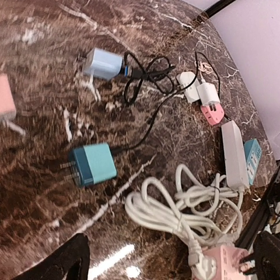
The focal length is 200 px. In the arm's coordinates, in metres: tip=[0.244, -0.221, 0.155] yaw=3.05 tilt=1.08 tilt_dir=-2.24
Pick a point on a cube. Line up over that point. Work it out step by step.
Cube: pixel (224, 259)
Spot straight below the gripper: (78, 230)
Error right in the image ~ 0.156 m
Error up in the image ~ -0.039 m
Image right, in the arm's axes = (cos(yaw), sin(yaw)) = (cos(3.05), sin(3.05)) = (-0.996, 0.091)
Image up, in the arm's axes = (-sin(yaw), cos(yaw)) = (-0.091, -0.996)
Move = error right * image right + error up * image up = 0.156 * (-0.996, 0.091) + (-0.039) * (-0.091, -0.996) = (-0.152, 0.053) m
Target = tip + move = (0.244, -0.221) + (-0.152, 0.053) = (0.092, -0.168) m
Length of the move = sqrt((-0.152)**2 + 0.053**2) = 0.161 m
Lined up already (within 0.02 m)? 0.161 >= 0.02, so no
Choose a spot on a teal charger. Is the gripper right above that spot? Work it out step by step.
Teal charger: pixel (93, 164)
Spot straight below the gripper: (78, 230)
Error right in the image ~ 0.002 m
Error up in the image ~ 0.072 m
Image right, in the arm's axes = (cos(yaw), sin(yaw)) = (cos(3.05), sin(3.05)) = (-0.996, 0.091)
Image up, in the arm's axes = (-sin(yaw), cos(yaw)) = (-0.091, -0.996)
Move = error right * image right + error up * image up = 0.002 * (-0.996, 0.091) + 0.072 * (-0.091, -0.996) = (-0.009, -0.072) m
Target = tip + move = (0.244, -0.221) + (-0.009, -0.072) = (0.235, -0.293) m
Length of the move = sqrt((-0.009)**2 + (-0.072)**2) = 0.073 m
Lined up (within 0.02 m)? 0.073 >= 0.02, so no
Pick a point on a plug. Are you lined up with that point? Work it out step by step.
Plug: pixel (203, 267)
Spot straight below the gripper: (78, 230)
Error right in the image ~ 0.133 m
Error up in the image ~ -0.045 m
Image right, in the arm's axes = (cos(yaw), sin(yaw)) = (cos(3.05), sin(3.05)) = (-0.996, 0.091)
Image up, in the arm's axes = (-sin(yaw), cos(yaw)) = (-0.091, -0.996)
Move = error right * image right + error up * image up = 0.133 * (-0.996, 0.091) + (-0.045) * (-0.091, -0.996) = (-0.128, 0.057) m
Target = tip + move = (0.244, -0.221) + (-0.128, 0.057) = (0.116, -0.164) m
Length of the move = sqrt((-0.128)**2 + 0.057**2) = 0.140 m
Lined up (within 0.02 m)? 0.140 >= 0.02, so no
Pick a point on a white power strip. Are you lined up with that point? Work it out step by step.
White power strip: pixel (234, 153)
Spot straight below the gripper: (78, 230)
Error right in the image ~ 0.263 m
Error up in the image ~ 0.142 m
Image right, in the arm's axes = (cos(yaw), sin(yaw)) = (cos(3.05), sin(3.05)) = (-0.996, 0.091)
Image up, in the arm's axes = (-sin(yaw), cos(yaw)) = (-0.091, -0.996)
Move = error right * image right + error up * image up = 0.263 * (-0.996, 0.091) + 0.142 * (-0.091, -0.996) = (-0.275, -0.117) m
Target = tip + move = (0.244, -0.221) + (-0.275, -0.117) = (-0.031, -0.338) m
Length of the move = sqrt((-0.275)**2 + (-0.117)**2) = 0.299 m
Lined up (within 0.02 m)? 0.299 >= 0.02, so no
